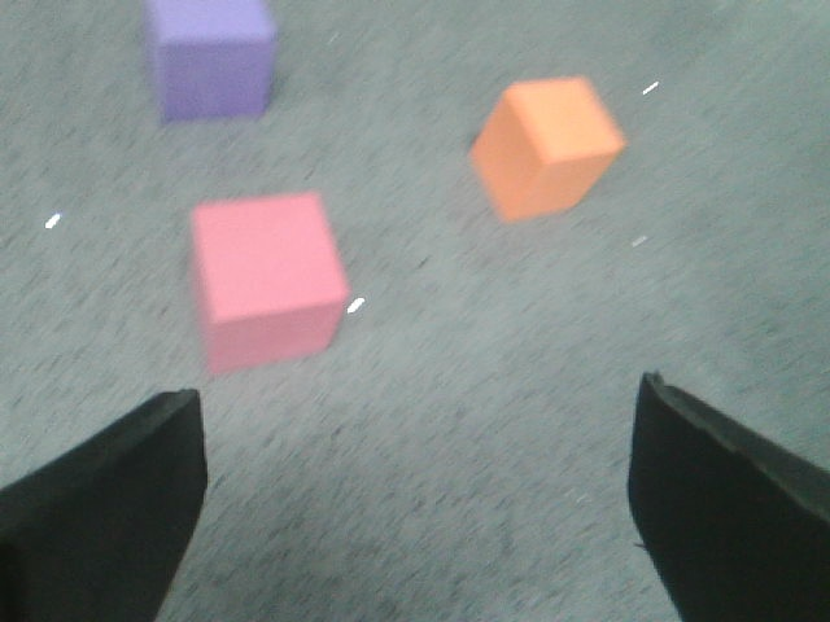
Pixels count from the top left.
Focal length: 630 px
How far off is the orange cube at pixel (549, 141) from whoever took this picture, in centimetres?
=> Its depth is about 38.1 centimetres.
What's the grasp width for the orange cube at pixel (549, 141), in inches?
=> About 3.5 inches across.
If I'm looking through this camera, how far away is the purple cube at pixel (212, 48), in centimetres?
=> That's 35.1 centimetres.
